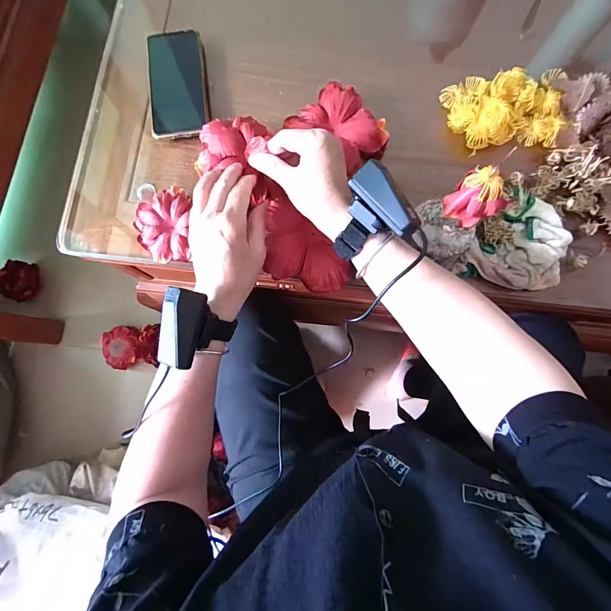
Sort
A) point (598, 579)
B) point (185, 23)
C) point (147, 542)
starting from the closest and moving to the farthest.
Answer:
1. point (598, 579)
2. point (147, 542)
3. point (185, 23)

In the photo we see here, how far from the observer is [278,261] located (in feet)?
1.256

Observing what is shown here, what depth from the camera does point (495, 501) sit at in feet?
0.683

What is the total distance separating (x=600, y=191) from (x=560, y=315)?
0.174 metres

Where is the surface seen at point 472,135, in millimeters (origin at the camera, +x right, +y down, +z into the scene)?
(215, -219, 418)

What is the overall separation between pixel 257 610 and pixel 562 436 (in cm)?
22.4

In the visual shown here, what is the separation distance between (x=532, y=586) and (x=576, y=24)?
77.9 centimetres

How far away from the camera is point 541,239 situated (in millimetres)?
391

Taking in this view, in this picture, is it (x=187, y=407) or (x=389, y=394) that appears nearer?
(x=187, y=407)

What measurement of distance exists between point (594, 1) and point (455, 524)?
2.514ft

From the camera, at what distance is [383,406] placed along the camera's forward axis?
0.859 metres

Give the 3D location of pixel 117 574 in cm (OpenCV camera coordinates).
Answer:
(-13.5, 19.3, 23.3)

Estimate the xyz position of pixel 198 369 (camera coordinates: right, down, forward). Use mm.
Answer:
(-107, 63, 322)

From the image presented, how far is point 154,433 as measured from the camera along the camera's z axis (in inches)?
12.08

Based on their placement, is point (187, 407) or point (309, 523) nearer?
point (309, 523)

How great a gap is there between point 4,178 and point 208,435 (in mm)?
753

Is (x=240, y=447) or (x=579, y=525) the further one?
(x=240, y=447)

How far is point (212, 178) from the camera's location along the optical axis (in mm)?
336

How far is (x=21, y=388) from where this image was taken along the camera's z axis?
85.1 cm

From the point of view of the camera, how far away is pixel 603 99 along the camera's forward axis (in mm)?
405

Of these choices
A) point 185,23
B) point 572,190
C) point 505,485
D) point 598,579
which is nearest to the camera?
point 598,579

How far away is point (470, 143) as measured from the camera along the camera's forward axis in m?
0.424

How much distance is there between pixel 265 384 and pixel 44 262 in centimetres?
84.1
